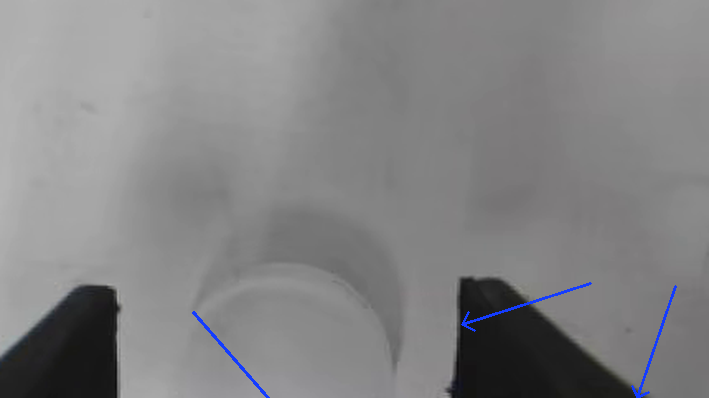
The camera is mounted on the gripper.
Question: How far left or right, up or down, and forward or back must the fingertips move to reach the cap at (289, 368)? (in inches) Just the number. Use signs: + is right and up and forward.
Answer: (0.0, -0.6, 0.5)

